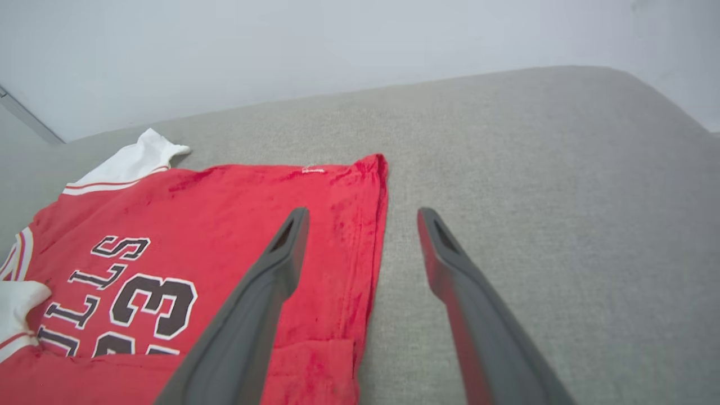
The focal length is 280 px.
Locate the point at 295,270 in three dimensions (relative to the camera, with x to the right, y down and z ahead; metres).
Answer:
(-0.020, 0.022, 0.083)

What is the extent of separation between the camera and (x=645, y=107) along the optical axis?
0.960 ft

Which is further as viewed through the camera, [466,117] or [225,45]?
[225,45]

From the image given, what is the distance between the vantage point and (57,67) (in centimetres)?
60.2

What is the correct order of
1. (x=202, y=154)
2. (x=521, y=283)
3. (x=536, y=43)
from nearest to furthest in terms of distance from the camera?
(x=521, y=283) < (x=202, y=154) < (x=536, y=43)

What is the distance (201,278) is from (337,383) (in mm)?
146

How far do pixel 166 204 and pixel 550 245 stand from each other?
0.37 m

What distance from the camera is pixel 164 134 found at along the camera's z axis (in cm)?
43.6

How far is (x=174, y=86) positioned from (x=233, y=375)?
0.75 m

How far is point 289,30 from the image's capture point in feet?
1.67

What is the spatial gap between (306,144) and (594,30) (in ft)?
1.82

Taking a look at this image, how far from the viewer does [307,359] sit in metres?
0.17

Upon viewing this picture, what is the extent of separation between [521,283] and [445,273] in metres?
0.14

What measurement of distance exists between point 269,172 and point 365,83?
0.37 m

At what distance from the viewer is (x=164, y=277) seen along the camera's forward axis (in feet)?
0.77

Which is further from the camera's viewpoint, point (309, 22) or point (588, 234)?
point (309, 22)

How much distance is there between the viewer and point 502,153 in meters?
0.26

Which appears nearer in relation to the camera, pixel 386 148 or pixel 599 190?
pixel 599 190

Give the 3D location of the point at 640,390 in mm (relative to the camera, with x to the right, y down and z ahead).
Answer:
(157, 108, 142)

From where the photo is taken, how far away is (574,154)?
0.827 ft

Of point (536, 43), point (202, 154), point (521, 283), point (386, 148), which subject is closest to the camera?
point (521, 283)

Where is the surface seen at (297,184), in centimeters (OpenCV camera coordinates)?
(-6.3, -1.5, 28.0)

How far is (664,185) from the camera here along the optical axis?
21.8cm
